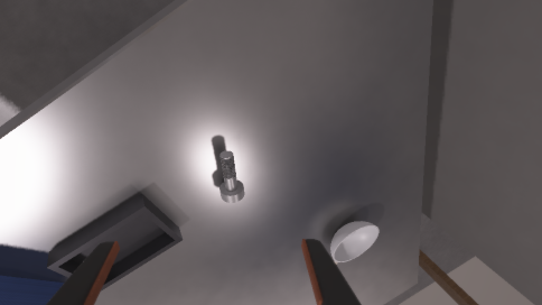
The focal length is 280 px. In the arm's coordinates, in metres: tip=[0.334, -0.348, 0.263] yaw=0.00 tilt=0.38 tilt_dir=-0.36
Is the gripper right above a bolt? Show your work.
Bolt: pixel (231, 185)
Going straight down, the gripper lands at: (142, 70)
Gap right in the picture ≈ 0.070 m
Gap up in the picture ≈ -0.137 m
Picture right, in the arm's axes = (cos(yaw), sin(yaw)) = (cos(0.00), sin(0.00)) = (1.000, 0.000)
Picture up, in the arm's axes = (-sin(yaw), cos(yaw)) = (0.000, 1.000)
Move = gap right × picture right + gap up × picture up = 0.070 × (1.000, 0.000) + (-0.137) × (0.000, 1.000) = (0.070, -0.137) m
Goal = tip + move = (0.334, -0.348) + (0.070, -0.137) = (0.404, -0.485) m
Distance to move = √(0.070² + (-0.137)²) = 0.154 m
Lined up (within 0.02 m)? 0.154 ≥ 0.02, so no
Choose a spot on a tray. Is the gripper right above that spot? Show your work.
Tray: pixel (130, 239)
Going straight down, the gripper lands at: (142, 70)
Gap right in the picture ≈ -0.060 m
Gap up in the picture ≈ -0.201 m
Picture right, in the arm's axes = (cos(yaw), sin(yaw)) = (cos(0.00), sin(0.00)) = (1.000, 0.000)
Picture up, in the arm's axes = (-sin(yaw), cos(yaw)) = (0.000, 1.000)
Move = gap right × picture right + gap up × picture up = -0.060 × (1.000, 0.000) + (-0.201) × (0.000, 1.000) = (-0.060, -0.201) m
Goal = tip + move = (0.334, -0.348) + (-0.060, -0.201) = (0.274, -0.549) m
Distance to move = √((-0.060)² + (-0.201)²) = 0.210 m
Lined up (within 0.02 m)? 0.210 ≥ 0.02, so no
